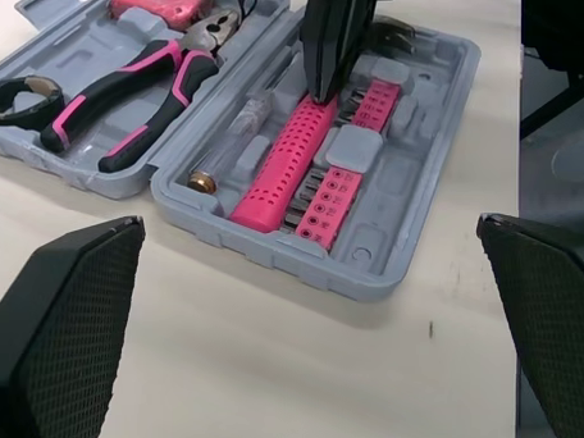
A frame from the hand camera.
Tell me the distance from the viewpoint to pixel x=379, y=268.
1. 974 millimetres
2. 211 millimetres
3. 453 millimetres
2. 211 millimetres
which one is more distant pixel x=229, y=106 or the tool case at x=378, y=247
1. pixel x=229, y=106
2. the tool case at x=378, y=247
1. pixel x=229, y=106
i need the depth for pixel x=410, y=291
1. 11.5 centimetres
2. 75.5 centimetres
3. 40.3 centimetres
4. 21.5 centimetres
4. 21.5 centimetres
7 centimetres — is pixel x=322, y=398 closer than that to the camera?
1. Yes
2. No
2. No
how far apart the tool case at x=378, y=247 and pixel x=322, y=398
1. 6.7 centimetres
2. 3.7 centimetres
1. 6.7 centimetres
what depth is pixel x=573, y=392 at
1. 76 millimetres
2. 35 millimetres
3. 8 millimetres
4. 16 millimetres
1. 76 millimetres
